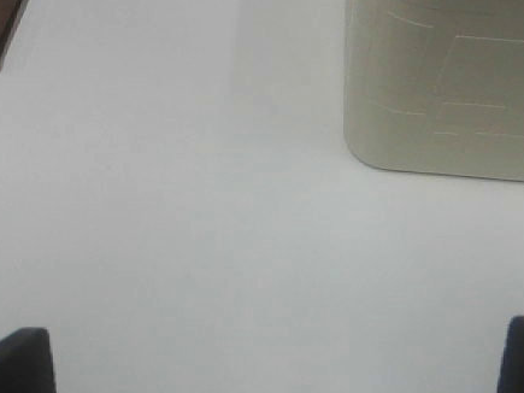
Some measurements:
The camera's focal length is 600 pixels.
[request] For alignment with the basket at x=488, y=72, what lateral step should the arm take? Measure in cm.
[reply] 12.2 centimeters right
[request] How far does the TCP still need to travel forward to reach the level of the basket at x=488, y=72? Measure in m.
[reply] 0.229 meters
